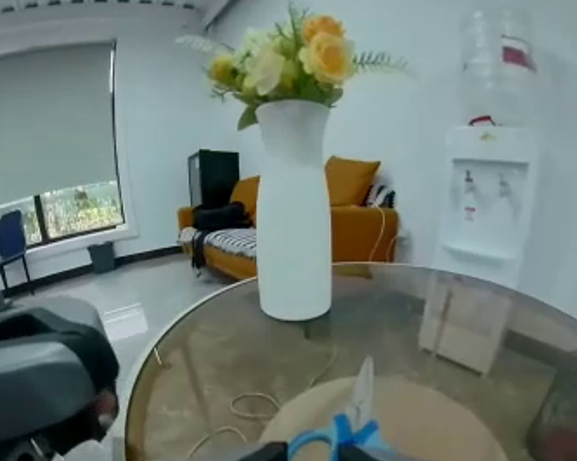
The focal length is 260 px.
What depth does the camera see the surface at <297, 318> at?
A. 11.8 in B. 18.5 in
A

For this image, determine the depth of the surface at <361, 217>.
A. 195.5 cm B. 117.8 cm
B

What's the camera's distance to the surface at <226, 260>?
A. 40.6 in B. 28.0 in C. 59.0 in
C

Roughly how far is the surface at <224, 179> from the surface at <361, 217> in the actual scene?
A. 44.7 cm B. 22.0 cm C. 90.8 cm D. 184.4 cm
D

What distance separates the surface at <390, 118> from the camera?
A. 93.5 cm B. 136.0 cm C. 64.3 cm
B

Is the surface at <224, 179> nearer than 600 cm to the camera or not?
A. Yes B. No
A

